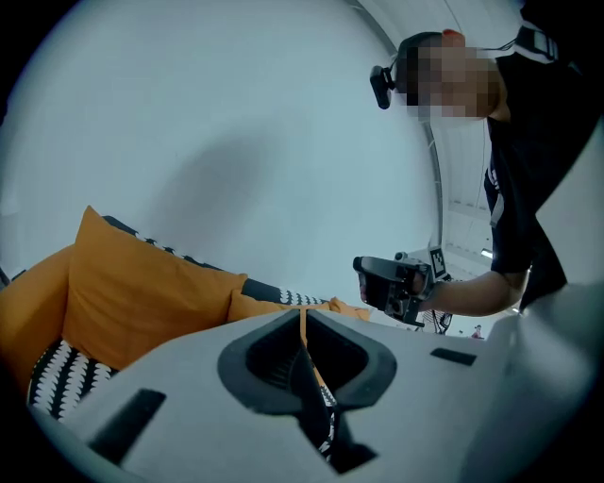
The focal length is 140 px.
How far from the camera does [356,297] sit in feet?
3.629

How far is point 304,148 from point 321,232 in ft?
1.284

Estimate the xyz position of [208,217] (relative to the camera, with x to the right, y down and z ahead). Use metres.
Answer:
(-0.310, -0.079, 0.422)

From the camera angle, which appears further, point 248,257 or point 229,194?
point 248,257

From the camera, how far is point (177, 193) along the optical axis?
350mm

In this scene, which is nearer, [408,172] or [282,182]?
[282,182]

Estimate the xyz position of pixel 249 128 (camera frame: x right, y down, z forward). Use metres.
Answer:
(-0.178, -0.387, 0.400)

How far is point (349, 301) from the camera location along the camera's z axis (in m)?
1.063

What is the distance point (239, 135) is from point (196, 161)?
0.164m

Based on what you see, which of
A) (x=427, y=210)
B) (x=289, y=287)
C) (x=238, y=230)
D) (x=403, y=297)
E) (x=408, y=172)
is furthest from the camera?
(x=427, y=210)

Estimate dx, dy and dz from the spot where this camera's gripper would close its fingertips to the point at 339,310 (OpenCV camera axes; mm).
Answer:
(184, 303, 564)

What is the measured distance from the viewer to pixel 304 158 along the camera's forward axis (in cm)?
54.2

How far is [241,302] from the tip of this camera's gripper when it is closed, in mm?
323

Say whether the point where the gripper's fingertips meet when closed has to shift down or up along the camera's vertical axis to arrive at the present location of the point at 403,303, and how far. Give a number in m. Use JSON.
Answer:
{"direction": "down", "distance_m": 0.059}

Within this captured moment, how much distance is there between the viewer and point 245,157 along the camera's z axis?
42.8 centimetres

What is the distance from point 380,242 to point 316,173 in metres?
0.805

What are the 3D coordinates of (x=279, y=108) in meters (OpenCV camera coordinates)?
(-0.082, -0.502, 0.422)

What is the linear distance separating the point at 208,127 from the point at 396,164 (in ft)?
4.004

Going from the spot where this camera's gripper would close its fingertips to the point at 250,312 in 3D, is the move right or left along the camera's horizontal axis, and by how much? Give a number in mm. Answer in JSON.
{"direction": "left", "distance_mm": 147}

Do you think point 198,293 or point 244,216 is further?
point 244,216

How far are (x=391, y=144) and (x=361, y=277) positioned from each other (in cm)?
110.2

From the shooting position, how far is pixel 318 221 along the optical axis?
67.5 cm

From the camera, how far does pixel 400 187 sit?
1.027m

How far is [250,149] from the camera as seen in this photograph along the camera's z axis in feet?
1.401

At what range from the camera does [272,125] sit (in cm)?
43.5

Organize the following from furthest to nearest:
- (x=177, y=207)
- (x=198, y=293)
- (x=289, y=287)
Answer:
1. (x=289, y=287)
2. (x=177, y=207)
3. (x=198, y=293)

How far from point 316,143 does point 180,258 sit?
665 millimetres
